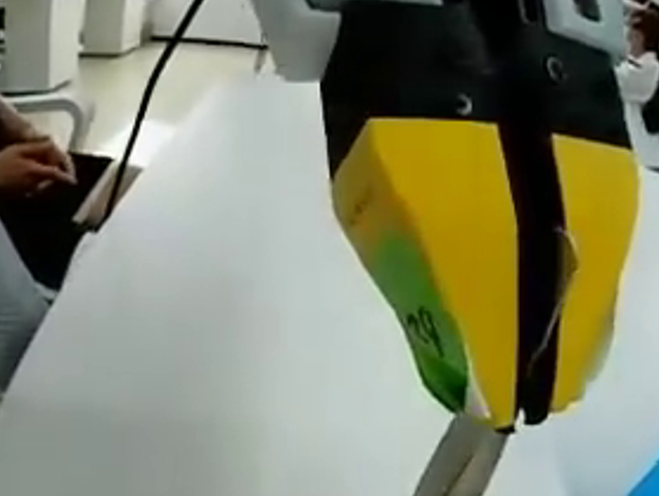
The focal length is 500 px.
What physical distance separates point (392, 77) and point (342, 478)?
0.148 m

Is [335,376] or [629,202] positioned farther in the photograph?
[335,376]

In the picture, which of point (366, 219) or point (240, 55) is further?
point (240, 55)

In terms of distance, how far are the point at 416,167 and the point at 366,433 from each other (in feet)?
0.492

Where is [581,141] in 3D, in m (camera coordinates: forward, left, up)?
(0.077, -0.042, 0.020)

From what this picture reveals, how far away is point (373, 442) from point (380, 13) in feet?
0.529

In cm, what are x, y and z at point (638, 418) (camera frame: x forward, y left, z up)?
(21.7, -16.2, -8.7)

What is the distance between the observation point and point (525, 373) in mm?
75

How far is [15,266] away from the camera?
209 millimetres

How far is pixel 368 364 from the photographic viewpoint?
0.225 metres

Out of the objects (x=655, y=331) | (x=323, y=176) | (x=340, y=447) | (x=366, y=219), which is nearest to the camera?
(x=366, y=219)

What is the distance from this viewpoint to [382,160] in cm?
6.6

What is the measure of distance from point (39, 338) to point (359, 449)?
0.154 metres

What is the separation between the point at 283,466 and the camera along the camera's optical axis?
17.2 centimetres

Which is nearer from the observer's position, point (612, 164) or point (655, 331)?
point (612, 164)

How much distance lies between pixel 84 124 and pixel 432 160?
1034mm

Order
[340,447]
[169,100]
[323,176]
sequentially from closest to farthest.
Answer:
[340,447], [323,176], [169,100]

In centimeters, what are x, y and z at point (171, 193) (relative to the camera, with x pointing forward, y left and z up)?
(33.3, 10.8, 3.9)

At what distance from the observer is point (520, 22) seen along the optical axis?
0.082 meters

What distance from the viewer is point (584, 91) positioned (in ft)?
0.262

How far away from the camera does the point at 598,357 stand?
73 mm

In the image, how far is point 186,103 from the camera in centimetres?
280.4

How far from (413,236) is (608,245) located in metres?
0.036
